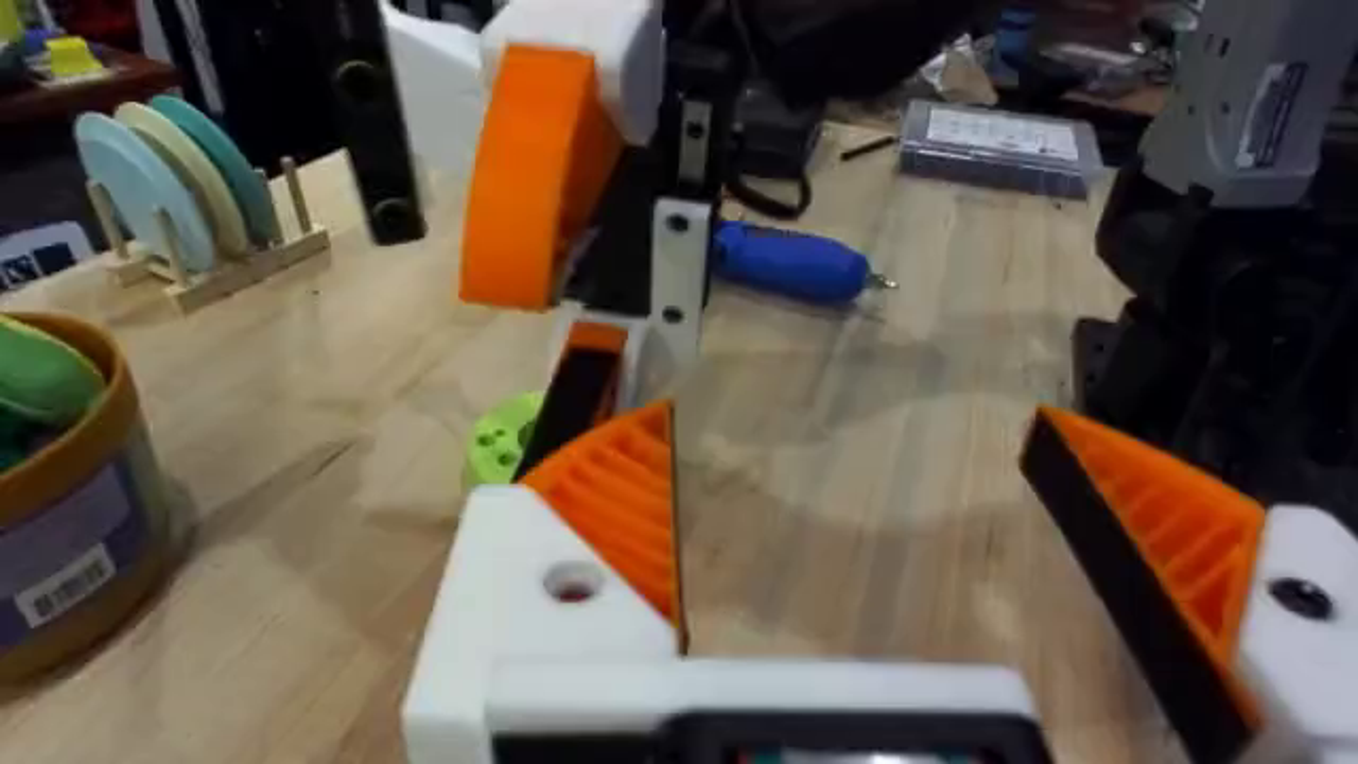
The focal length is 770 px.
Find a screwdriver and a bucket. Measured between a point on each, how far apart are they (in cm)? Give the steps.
Screwdriver: pixel (790, 264), depth ≈ 55.5 cm
Bucket: pixel (81, 495), depth ≈ 28.2 cm
Offset in the image plane ≈ 32.7 cm
Depth offset = 55.5 − 28.2 = 27.3 cm
Straight-line distance = √(offset in the image plane² + depth offset²) = √(32.7² + 27.3²) = 42.6 cm
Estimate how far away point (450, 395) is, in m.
0.46
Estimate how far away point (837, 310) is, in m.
0.57
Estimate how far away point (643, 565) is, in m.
0.14
